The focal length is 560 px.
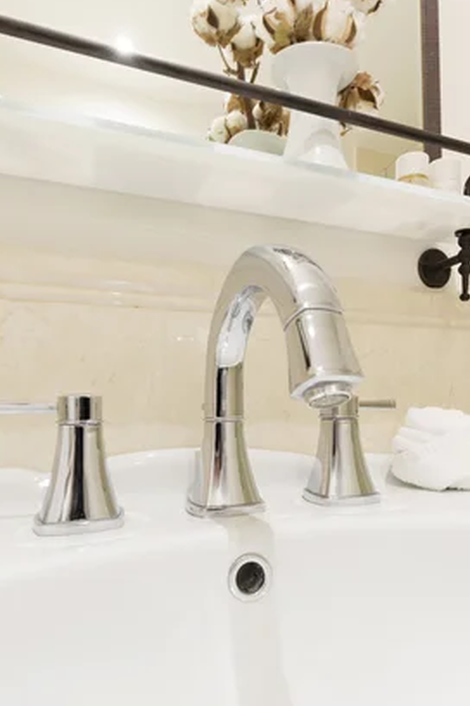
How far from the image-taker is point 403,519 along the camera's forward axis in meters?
0.43

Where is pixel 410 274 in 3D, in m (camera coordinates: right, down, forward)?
(0.25, -0.11, 0.79)

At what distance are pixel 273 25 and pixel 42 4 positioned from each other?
0.28 meters

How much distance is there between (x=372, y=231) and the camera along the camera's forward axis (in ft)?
2.49

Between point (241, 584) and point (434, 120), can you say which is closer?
point (241, 584)

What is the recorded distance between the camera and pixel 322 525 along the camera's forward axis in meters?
0.42

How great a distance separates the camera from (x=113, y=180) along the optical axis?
2.04 ft

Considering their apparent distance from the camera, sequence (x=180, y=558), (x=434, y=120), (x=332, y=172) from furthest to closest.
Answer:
(x=434, y=120), (x=332, y=172), (x=180, y=558)

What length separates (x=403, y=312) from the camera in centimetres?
76

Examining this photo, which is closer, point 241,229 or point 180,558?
point 180,558

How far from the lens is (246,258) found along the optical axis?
0.41 m

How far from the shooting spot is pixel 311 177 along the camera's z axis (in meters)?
0.63

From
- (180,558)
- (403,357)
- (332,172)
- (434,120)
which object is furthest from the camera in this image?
(434,120)

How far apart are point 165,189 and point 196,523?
378 millimetres

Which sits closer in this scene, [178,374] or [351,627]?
[351,627]

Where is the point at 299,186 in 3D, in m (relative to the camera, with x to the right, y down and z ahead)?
(0.07, -0.18, 0.64)

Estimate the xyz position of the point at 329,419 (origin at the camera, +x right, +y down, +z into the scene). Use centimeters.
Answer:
(9, 6, 53)

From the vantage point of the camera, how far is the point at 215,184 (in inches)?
25.0

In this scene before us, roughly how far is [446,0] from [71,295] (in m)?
0.77

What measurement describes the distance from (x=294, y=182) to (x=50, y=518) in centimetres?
43

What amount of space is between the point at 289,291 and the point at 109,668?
10.5 inches

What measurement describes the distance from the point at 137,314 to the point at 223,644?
1.19ft

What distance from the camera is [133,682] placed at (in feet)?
1.16
